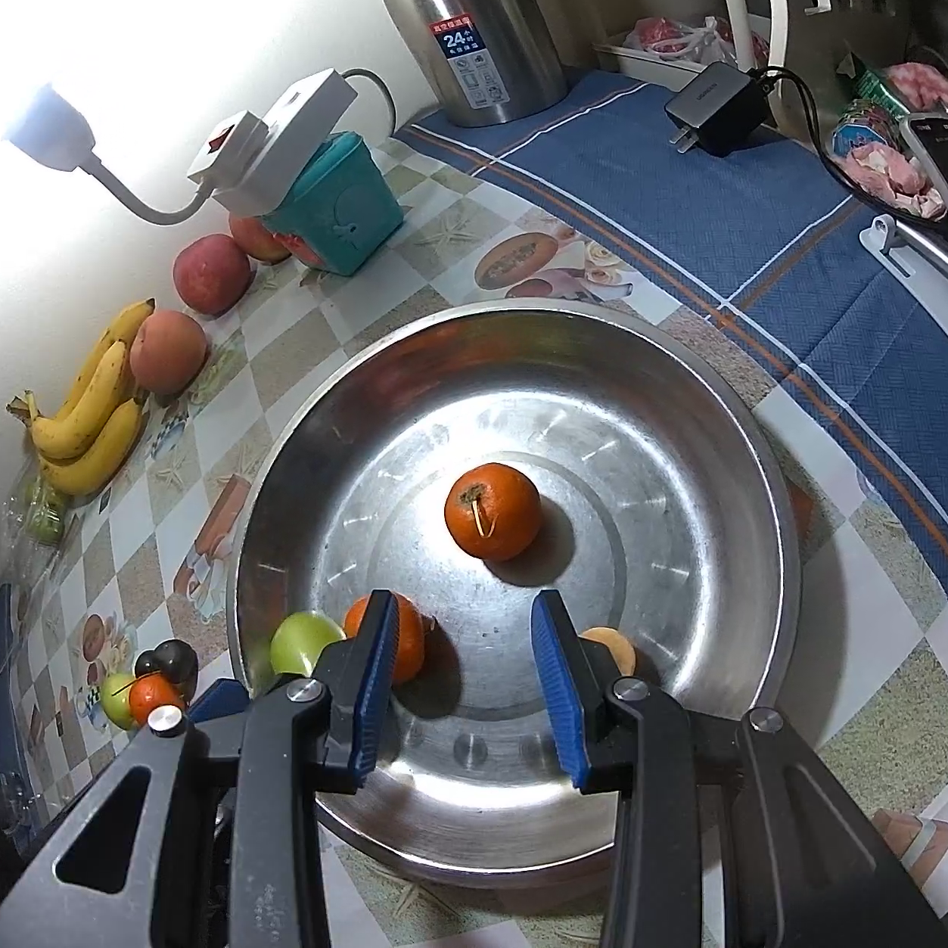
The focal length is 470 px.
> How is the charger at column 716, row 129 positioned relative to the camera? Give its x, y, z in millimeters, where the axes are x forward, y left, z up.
(201, -168, 232)
